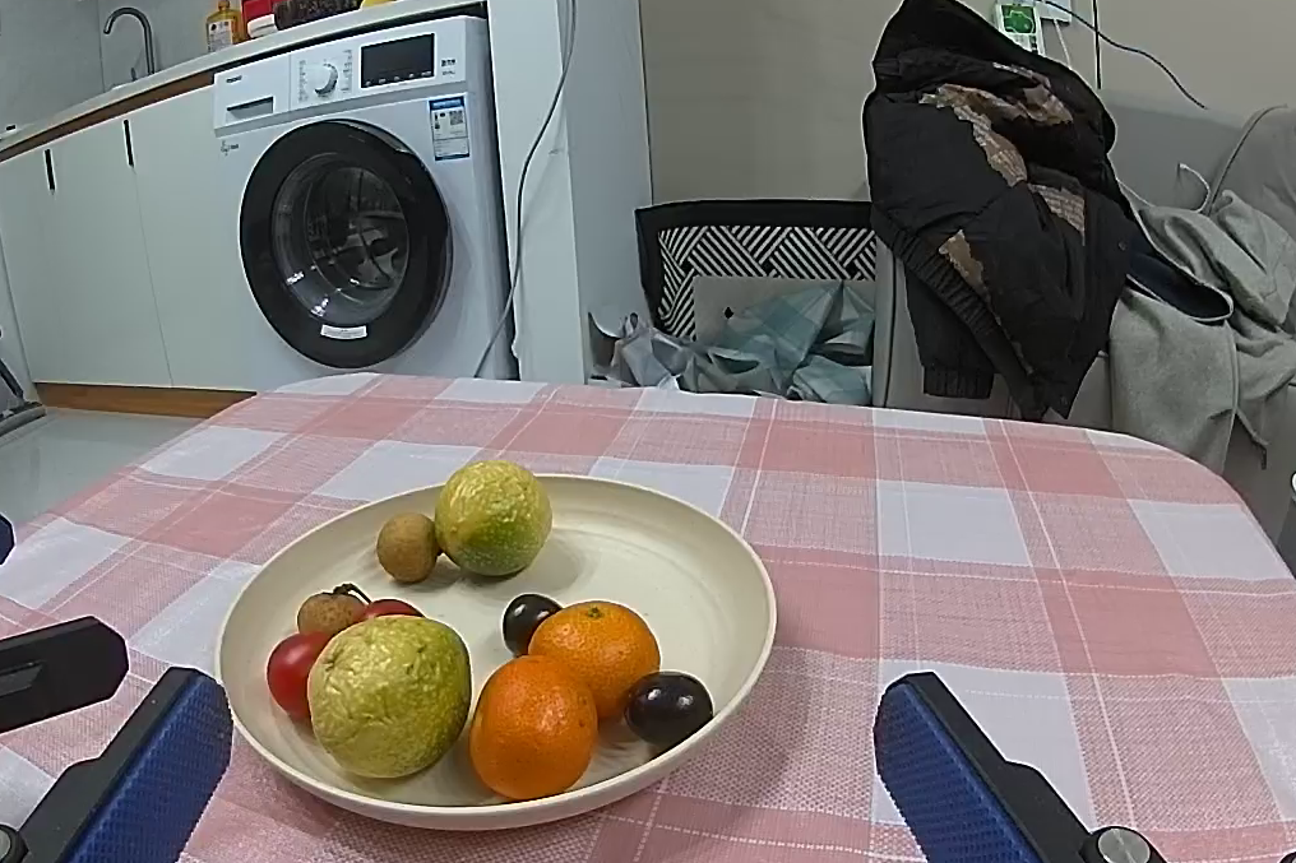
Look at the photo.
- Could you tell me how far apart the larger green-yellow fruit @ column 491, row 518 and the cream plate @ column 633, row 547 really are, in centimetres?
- 5.7 centimetres
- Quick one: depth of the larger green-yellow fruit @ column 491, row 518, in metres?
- 0.257 metres
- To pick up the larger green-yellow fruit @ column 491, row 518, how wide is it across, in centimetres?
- 3.9 centimetres
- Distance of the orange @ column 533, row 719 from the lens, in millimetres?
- 169 millimetres
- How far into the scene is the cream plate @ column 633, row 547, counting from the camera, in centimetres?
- 28.2 centimetres
